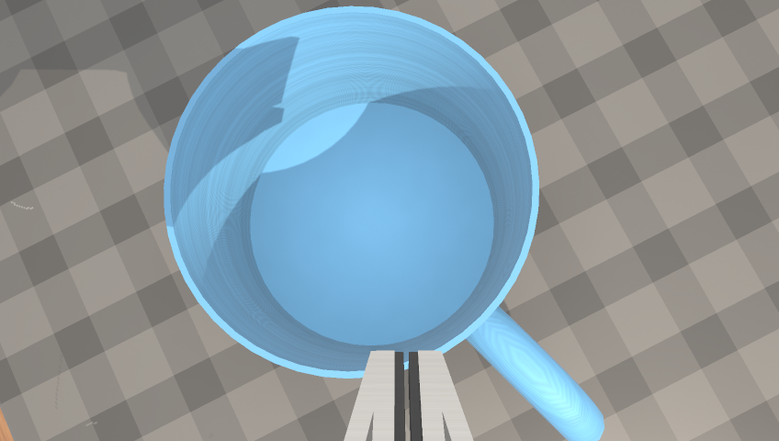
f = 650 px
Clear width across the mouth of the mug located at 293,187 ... 3 inches
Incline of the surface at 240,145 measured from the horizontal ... 90°
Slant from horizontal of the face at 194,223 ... 90°
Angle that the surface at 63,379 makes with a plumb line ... 90°
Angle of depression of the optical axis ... 83°
